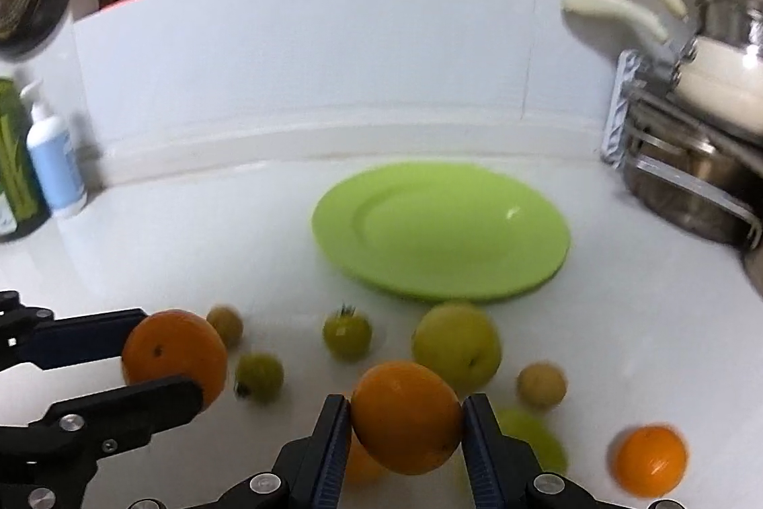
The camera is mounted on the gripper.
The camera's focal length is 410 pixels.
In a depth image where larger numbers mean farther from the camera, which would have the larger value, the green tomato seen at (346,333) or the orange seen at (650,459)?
the green tomato
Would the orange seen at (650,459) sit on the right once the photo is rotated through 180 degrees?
no
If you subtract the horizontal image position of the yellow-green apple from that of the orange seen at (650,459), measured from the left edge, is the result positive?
yes
